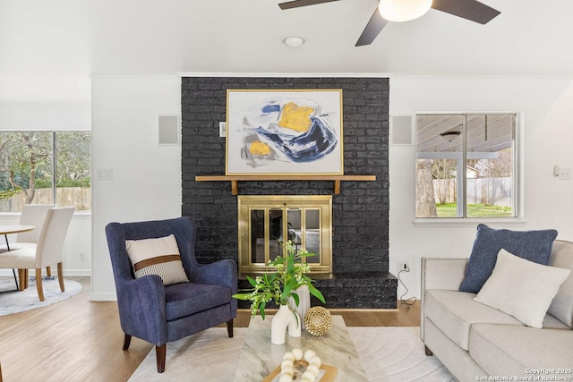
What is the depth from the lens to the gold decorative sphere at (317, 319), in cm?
188.8
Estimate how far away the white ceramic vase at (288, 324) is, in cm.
183.6
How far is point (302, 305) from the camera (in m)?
1.972
